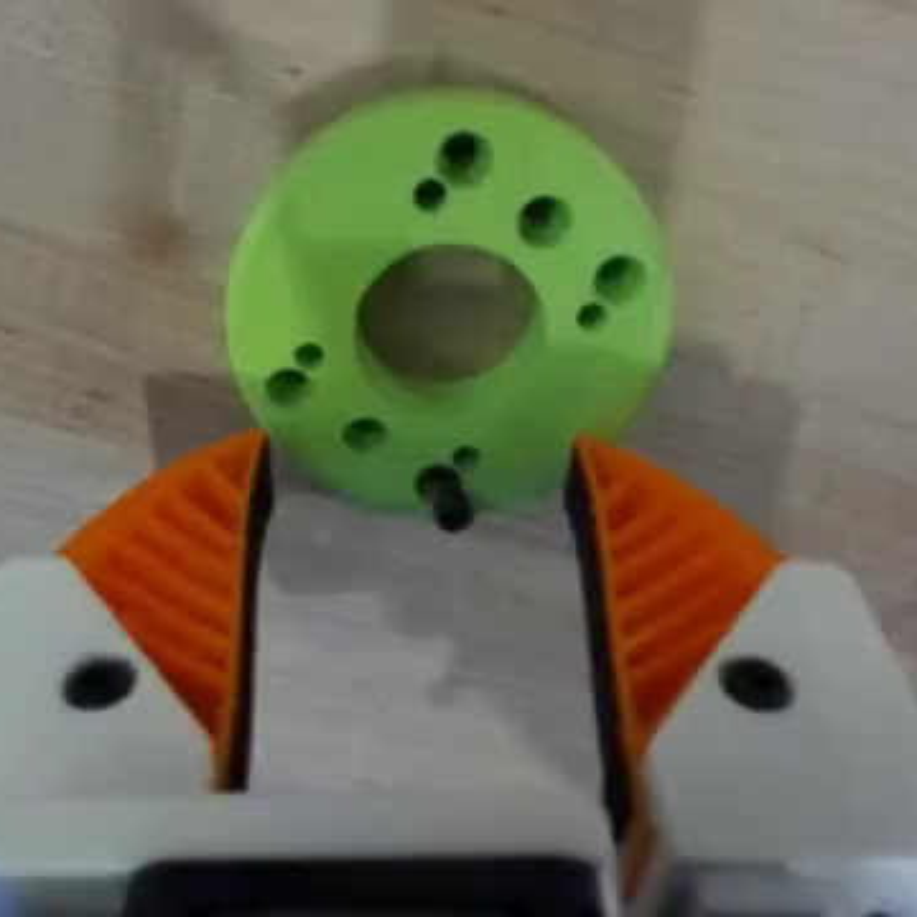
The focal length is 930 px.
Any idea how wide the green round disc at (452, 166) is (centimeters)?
Something like 8.7 centimeters.
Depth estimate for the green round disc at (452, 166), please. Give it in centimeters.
Depth: 17.5 centimeters.
